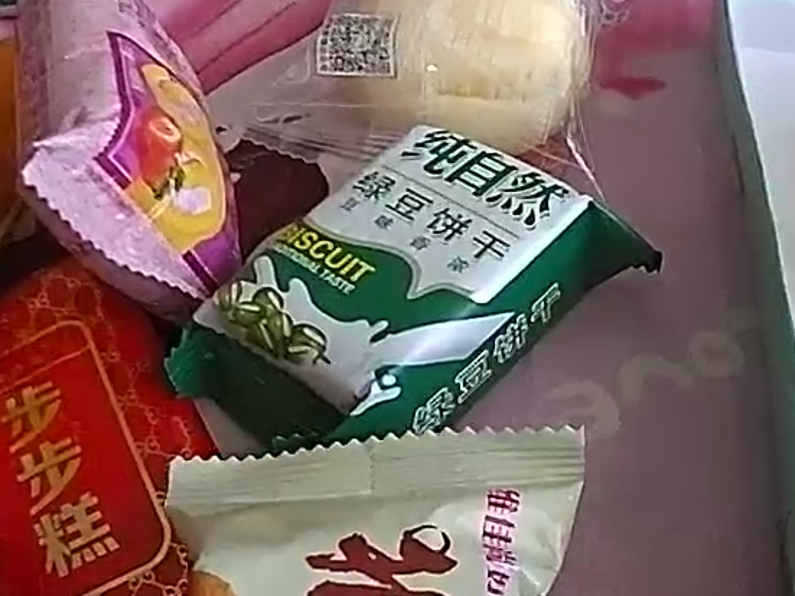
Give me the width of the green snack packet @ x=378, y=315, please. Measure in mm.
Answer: 46 mm
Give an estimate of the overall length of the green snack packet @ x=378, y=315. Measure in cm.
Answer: 7.4 cm
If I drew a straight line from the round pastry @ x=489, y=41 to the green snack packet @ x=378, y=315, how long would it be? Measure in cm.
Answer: 7.4 cm
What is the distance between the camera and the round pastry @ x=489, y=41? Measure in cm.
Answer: 17.7 cm
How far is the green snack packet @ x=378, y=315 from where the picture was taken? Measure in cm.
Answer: 14.5 cm
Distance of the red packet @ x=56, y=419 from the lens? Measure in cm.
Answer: 16.1 cm
